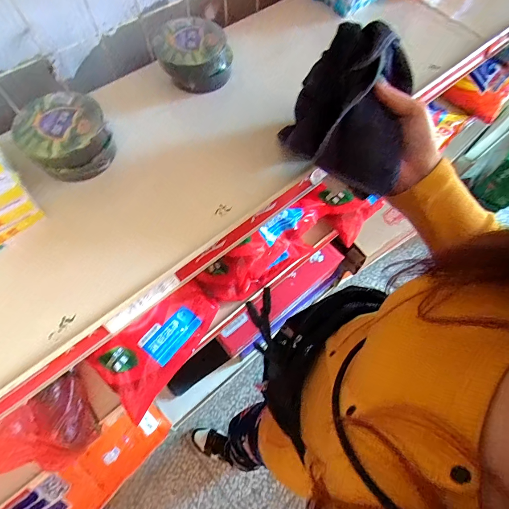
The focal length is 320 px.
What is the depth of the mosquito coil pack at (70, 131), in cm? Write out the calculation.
Opposite edges: (11, 135), (113, 135)
Actual size ~ 11.8 cm
Apparent size = 113 - 11 = 102 px
Distance = focal length * actual size / apparent size = 320 * 11.8 / 102 = 37.0 cm
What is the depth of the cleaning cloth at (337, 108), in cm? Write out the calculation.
Opposite edges: (394, 31), (327, 174)
Actual size ~ 16.4 cm
Apparent size = sqrt((394 - 327)**2 + (174 - 31)**2) = 158 px
Distance = focal length * actual size / apparent size = 320 * 16.4 / 158 = 33.2 cm
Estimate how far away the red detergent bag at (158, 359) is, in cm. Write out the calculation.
Opposite edges: (112, 389), (218, 307)
Actual size ~ 27.7 cm
Apparent size = sqrt((218 - 112)**2 + (389 - 307)**2) = 134 px
Distance = focal length * actual size / apparent size = 320 * 27.7 / 134 = 66.1 cm
